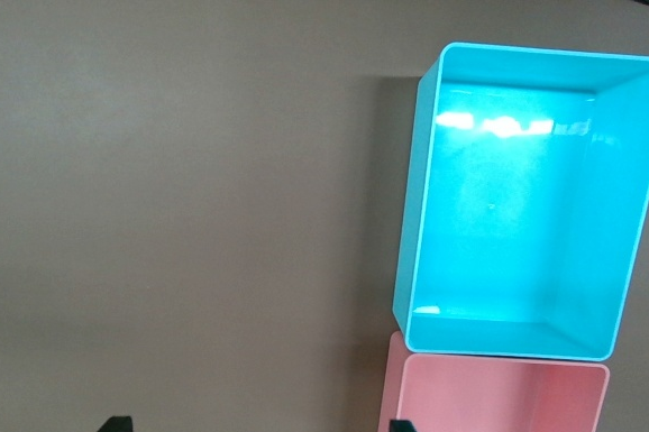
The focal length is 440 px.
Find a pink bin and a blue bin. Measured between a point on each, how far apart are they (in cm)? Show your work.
Pink bin: pixel (511, 423), depth: about 62.5 cm
Blue bin: pixel (529, 174), depth: about 54.9 cm
Gap across the image: about 34.5 cm
Depth gap = 62.5 - 54.9 = 7.6 cm
Distance = sqrt(gap across the image^2 + depth gap^2) = sqrt(34.5^2 + 7.6^2) = 35.3 cm
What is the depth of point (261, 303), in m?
0.578
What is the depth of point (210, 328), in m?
0.584
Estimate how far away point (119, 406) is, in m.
0.607
